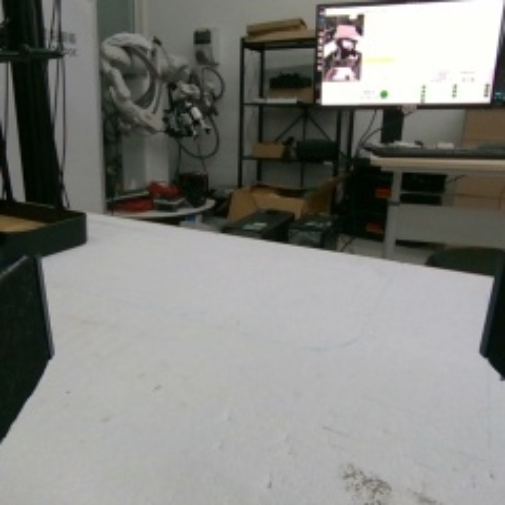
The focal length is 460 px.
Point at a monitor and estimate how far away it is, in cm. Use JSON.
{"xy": [407, 53], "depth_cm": 157.1}
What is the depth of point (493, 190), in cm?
221.4
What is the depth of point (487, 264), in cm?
111.9
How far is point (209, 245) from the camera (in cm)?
47.7
